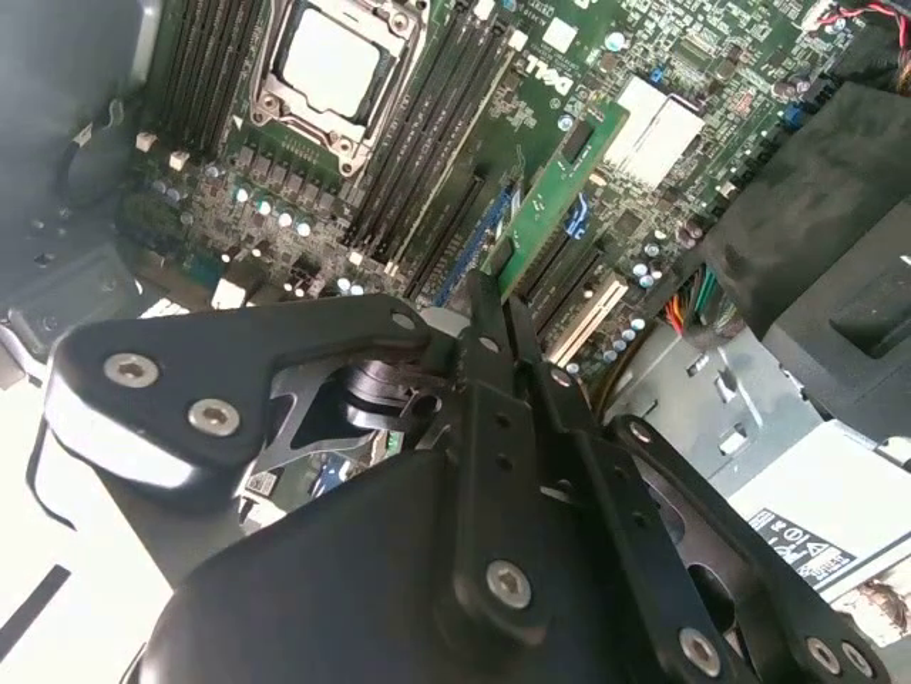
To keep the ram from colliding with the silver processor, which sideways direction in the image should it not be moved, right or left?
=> left
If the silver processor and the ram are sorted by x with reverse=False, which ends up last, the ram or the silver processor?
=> the ram
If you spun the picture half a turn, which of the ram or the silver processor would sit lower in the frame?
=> the silver processor
